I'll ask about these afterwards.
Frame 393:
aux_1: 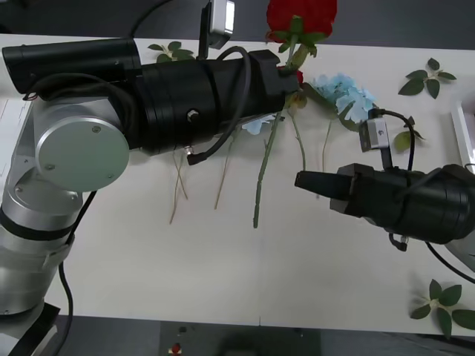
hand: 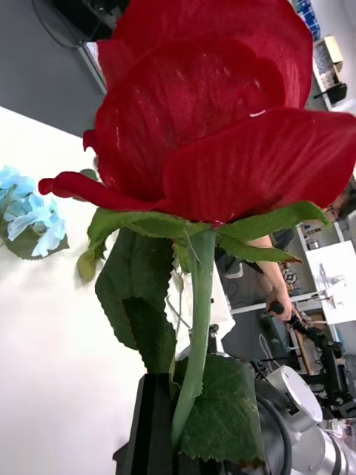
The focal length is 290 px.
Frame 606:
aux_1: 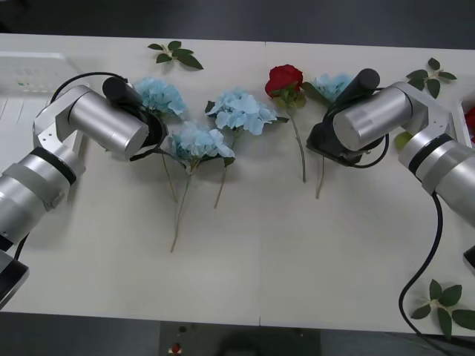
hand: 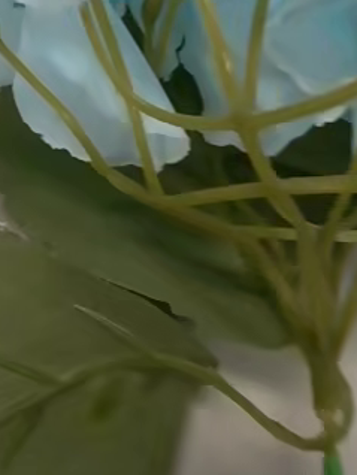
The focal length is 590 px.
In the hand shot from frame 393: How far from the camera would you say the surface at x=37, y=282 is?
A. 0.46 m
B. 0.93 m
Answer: A
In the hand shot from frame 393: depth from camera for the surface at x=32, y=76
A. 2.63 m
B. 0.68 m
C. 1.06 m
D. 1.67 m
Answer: D
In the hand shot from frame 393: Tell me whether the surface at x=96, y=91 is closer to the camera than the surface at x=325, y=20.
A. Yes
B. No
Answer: A
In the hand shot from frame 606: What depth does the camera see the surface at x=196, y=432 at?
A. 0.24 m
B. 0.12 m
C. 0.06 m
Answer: B
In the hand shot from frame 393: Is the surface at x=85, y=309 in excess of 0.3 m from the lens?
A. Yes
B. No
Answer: A
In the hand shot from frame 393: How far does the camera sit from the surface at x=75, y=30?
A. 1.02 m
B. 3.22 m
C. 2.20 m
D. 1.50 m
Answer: C
